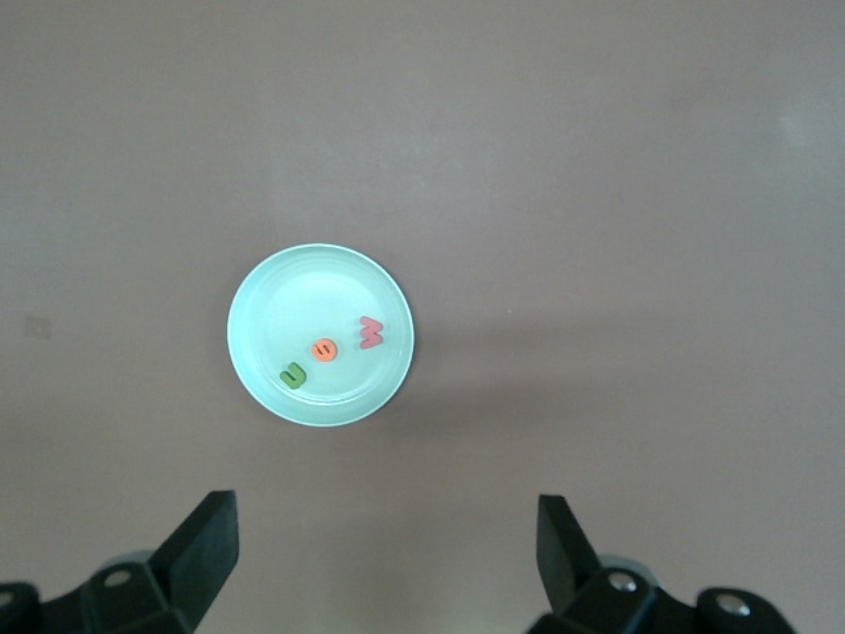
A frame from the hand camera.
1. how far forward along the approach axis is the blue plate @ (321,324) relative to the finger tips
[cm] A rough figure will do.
40 centimetres
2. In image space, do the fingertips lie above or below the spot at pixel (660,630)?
above
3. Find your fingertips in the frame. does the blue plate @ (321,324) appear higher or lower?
higher
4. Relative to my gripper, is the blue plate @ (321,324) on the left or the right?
left
